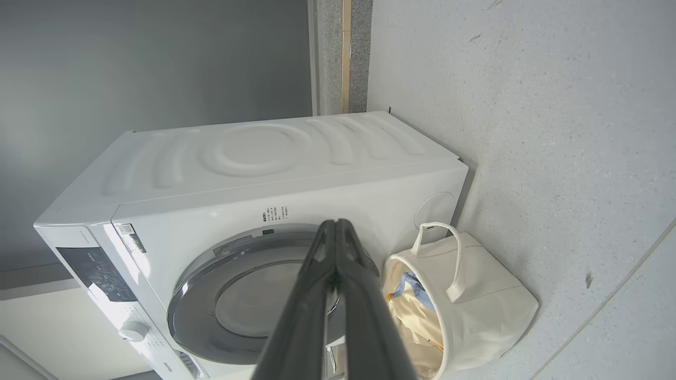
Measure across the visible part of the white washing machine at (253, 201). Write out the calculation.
Real span ≈ 84.6 cm
Edge pixels: (104, 312), (374, 112)
Span in the image = √((374 − 104)² + (312 − 112)²) = 336 px
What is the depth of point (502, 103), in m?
0.485
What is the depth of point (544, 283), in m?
0.444
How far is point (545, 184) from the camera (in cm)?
42.2
